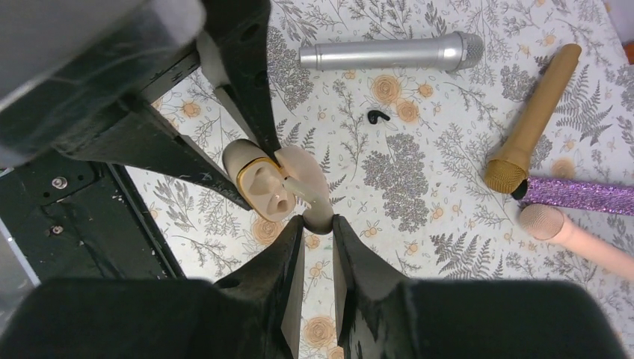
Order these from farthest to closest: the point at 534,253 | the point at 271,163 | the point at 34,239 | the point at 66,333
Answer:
the point at 534,253
the point at 34,239
the point at 271,163
the point at 66,333

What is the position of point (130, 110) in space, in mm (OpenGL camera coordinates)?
(-55, 21, -93)

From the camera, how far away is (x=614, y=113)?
47.9 cm

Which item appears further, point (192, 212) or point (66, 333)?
point (192, 212)

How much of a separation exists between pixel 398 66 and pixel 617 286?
461 mm

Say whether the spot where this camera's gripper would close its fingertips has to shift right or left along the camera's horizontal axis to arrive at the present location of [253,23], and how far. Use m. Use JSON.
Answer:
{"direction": "left", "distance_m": 0.020}

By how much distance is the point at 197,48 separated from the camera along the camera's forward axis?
137 millimetres

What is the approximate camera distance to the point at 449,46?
39.6cm

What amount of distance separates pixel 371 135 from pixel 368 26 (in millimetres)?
145

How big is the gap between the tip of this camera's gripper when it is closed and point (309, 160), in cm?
3.2

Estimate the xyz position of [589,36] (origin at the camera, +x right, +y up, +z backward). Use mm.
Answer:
(399, 217, -474)

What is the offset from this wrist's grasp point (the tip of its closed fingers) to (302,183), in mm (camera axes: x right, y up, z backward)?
(-7, 18, -3)

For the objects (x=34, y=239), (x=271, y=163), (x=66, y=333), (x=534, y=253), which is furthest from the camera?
(x=534, y=253)

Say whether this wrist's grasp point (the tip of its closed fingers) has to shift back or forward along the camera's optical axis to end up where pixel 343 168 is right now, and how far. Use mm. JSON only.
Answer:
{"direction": "forward", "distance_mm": 269}

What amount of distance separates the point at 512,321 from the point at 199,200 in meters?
0.40

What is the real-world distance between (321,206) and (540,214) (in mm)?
399

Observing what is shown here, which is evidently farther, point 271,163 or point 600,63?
point 600,63

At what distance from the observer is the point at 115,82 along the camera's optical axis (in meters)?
0.05

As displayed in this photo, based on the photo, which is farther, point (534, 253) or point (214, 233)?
point (534, 253)

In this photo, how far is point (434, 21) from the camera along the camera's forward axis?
1.439ft

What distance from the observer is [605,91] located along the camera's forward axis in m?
0.48

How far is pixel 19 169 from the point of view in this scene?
0.36 m

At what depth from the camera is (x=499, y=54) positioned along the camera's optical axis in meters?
0.45

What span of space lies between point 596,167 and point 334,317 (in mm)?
441

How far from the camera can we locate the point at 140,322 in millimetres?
31

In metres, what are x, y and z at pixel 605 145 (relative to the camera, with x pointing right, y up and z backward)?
(0.424, 0.056, -0.476)

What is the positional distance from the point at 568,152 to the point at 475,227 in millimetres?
183
